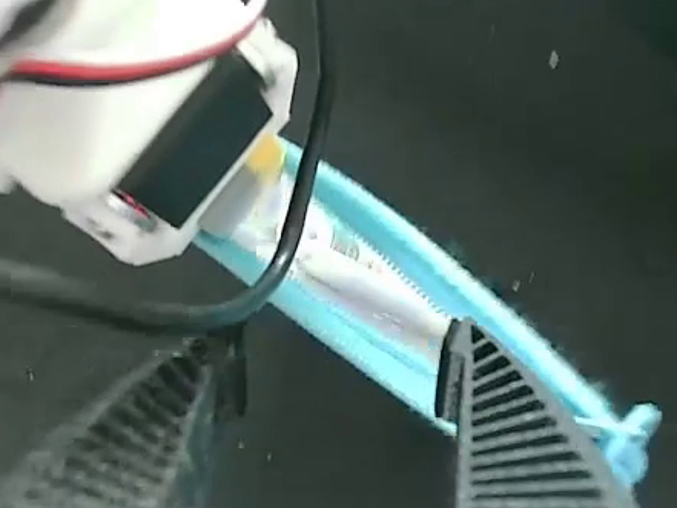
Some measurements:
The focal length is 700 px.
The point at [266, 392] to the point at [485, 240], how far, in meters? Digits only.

0.142

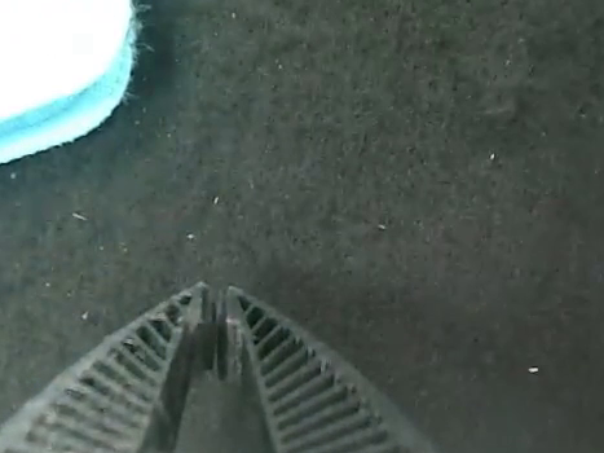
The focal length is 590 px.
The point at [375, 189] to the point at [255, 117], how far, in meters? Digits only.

0.035

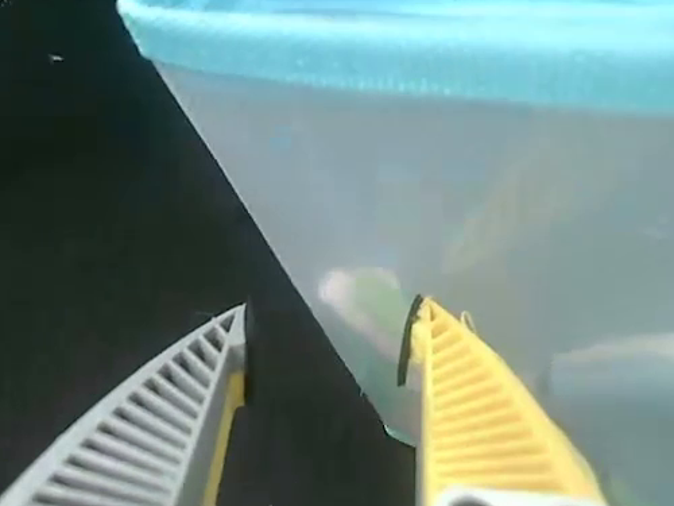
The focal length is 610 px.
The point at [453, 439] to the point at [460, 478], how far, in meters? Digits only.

0.008

